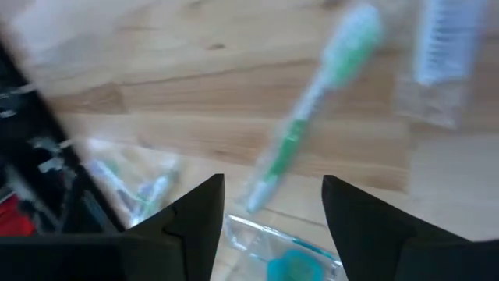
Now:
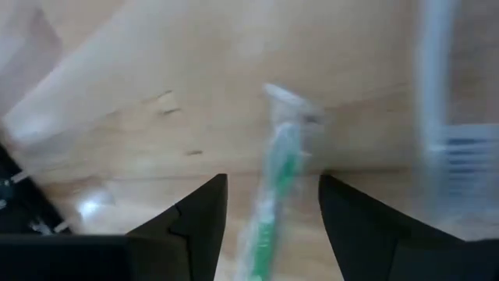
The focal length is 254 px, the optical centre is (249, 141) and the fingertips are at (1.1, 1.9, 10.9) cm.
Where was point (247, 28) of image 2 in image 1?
out of view
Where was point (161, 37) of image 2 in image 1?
out of view
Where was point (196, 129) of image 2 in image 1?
[224, 20]
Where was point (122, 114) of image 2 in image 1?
[151, 8]
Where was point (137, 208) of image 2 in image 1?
[154, 114]
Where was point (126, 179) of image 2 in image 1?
[141, 83]
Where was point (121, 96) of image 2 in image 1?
out of view
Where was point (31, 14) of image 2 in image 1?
out of view
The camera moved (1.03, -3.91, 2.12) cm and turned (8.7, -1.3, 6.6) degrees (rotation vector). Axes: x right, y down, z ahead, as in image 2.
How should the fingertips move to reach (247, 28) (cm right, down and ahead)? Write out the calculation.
Same point in image 1: out of view, so can't triangulate
Depth ≈ 9.2 cm
Right of the camera = (x - centre x) * depth / focal length = (247 - 249) * 9.2 / 254 = -0.1 cm
Down from the camera = (y - centre y) * depth / focal length = (28 - 141) * 9.2 / 254 = -4.1 cm
From the fingertips = (right, down, depth) - fingertips = (-0.1, -4.1, 9.2) - (1.1, 1.9, 10.9) = (-1.2, -6.0, -1.7) cm
Between the fingers? no
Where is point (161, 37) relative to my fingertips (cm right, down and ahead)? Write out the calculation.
Same point in image 1: out of view, so can't triangulate
Depth ≈ 11.6 cm
Right of the camera = (x - centre x) * depth / focal length = (161 - 249) * 11.6 / 254 = -4.0 cm
Down from the camera = (y - centre y) * depth / focal length = (37 - 141) * 11.6 / 254 = -4.7 cm
From the fingertips = (right, down, depth) - fingertips = (-4.0, -4.7, 11.6) - (1.1, 1.9, 10.9) = (-5.1, -6.6, 0.7) cm
Between the fingers? no
